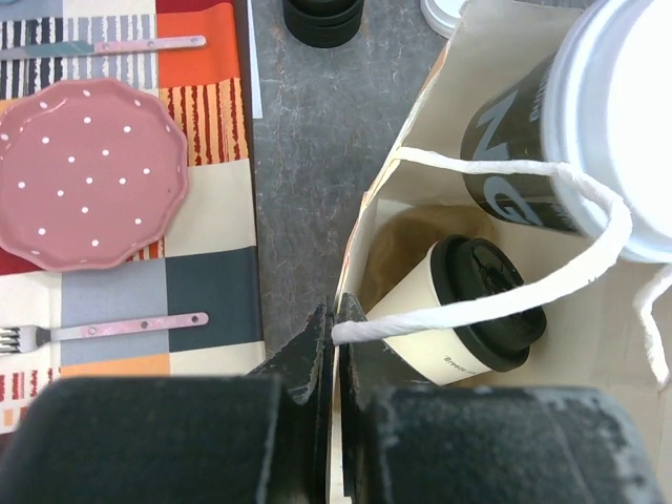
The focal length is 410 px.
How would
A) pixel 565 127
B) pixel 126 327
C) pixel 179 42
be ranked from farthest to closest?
pixel 179 42
pixel 126 327
pixel 565 127

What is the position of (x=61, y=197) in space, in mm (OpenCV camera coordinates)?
(-273, -54, 397)

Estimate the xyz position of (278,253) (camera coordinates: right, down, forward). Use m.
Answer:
(-0.063, 0.000, 0.415)

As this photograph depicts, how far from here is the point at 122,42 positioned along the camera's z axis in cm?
43.9

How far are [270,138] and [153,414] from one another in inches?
16.99

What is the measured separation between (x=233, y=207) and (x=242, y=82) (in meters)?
0.14

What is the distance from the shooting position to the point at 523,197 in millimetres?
154

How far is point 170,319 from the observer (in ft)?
1.27

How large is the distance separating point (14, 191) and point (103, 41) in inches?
7.28

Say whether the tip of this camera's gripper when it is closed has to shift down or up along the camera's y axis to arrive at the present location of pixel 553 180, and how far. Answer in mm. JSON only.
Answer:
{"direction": "up", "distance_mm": 42}

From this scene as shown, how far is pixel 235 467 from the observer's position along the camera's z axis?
30 mm

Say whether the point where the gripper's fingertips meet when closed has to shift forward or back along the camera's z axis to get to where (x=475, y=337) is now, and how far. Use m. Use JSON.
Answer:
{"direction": "forward", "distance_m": 0.075}

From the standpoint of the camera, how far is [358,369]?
0.08 metres

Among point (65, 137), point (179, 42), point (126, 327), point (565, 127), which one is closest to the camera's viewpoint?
point (565, 127)

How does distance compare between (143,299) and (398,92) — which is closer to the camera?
(143,299)

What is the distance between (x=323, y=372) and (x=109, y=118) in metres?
0.44

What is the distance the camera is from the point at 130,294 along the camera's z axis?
0.39m

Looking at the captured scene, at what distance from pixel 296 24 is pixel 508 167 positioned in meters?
0.38

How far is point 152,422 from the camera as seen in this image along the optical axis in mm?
32

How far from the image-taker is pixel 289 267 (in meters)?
0.41

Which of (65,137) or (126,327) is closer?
(126,327)

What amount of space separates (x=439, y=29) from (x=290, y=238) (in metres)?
0.30

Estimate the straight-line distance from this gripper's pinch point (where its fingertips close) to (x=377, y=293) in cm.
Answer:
22.4

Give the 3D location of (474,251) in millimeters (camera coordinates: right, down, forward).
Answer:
(79, -1, 247)

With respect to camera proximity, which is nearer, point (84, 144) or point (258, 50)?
point (84, 144)

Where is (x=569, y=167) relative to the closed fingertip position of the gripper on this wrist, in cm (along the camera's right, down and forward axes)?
(6.9, -4.4, -2.9)

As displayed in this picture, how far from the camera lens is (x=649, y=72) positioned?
0.11m
